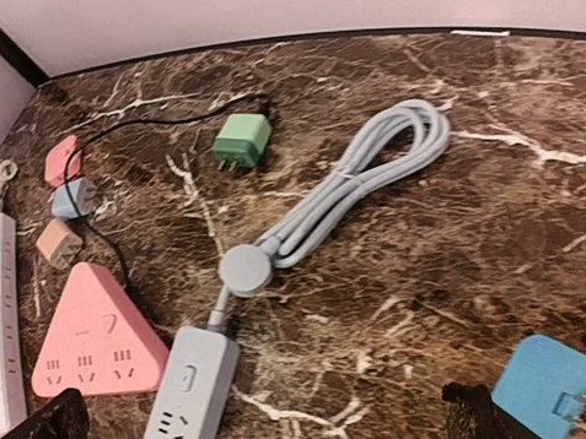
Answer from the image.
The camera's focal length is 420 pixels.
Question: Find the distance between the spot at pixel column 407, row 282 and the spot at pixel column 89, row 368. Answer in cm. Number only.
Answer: 25.6

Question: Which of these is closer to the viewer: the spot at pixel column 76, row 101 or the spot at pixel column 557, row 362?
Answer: spot at pixel column 557, row 362

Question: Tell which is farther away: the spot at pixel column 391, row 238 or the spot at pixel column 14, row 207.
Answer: spot at pixel column 14, row 207

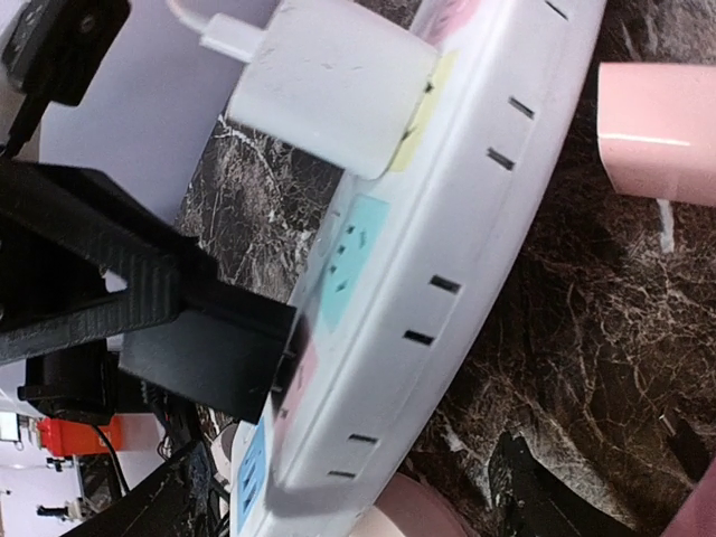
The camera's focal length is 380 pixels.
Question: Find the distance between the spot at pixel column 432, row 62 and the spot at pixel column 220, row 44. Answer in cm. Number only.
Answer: 5.5

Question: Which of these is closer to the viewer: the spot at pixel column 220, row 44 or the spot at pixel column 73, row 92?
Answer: spot at pixel column 220, row 44

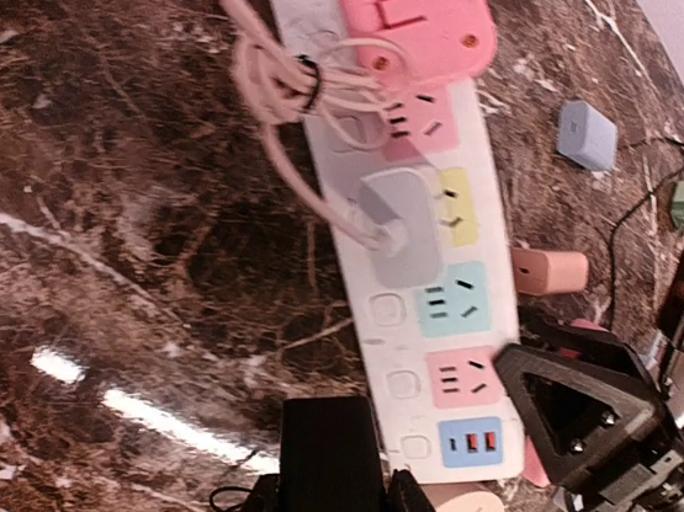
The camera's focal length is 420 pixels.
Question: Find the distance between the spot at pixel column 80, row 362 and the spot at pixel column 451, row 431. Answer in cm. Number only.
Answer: 19.2

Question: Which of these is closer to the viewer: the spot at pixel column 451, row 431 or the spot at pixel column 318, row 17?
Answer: spot at pixel column 318, row 17

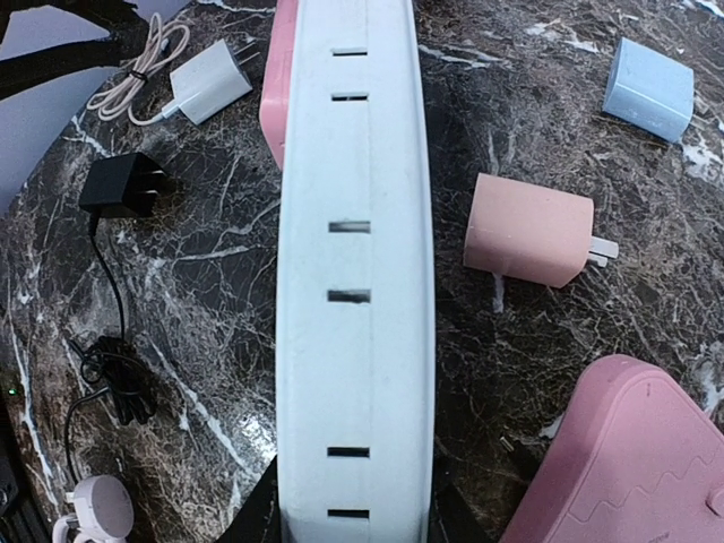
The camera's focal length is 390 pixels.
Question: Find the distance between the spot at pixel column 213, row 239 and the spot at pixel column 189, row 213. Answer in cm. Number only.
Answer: 2.7

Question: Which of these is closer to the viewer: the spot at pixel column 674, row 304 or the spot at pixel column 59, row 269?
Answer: spot at pixel column 674, row 304

